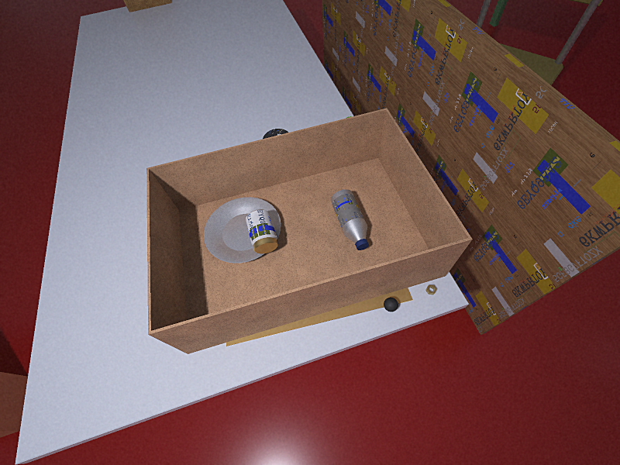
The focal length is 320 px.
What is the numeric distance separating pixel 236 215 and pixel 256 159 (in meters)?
0.161

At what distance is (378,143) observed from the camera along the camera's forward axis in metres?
0.887

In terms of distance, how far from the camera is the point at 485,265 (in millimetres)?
1095

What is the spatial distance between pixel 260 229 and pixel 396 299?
13.67 inches

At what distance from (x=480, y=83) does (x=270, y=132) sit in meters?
0.590

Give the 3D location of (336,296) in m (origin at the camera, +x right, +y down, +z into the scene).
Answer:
(0.054, 0.129, 0.643)

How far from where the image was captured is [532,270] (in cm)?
89.0

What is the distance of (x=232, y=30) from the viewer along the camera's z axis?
4.554 feet

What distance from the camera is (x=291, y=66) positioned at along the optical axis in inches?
47.89

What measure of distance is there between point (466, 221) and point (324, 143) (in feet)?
2.045

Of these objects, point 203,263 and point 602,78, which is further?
point 602,78

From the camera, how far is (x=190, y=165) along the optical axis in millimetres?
769

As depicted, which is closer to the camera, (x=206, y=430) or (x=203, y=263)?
(x=203, y=263)

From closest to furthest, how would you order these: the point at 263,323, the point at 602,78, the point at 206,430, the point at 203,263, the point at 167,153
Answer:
the point at 263,323 < the point at 203,263 < the point at 167,153 < the point at 206,430 < the point at 602,78

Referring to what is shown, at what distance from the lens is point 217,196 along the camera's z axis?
0.883 metres

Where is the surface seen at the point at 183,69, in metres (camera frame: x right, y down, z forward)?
(-0.501, -0.645, 1.257)

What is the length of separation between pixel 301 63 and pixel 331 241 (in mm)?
799

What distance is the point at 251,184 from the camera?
882mm

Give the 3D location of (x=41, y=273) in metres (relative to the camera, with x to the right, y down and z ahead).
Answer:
(-1.307, 0.202, 1.548)

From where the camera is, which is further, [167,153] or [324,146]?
[167,153]

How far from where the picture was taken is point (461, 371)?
3.931 feet

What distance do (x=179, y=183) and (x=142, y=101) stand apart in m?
0.578

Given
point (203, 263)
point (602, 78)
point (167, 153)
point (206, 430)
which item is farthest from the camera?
point (602, 78)
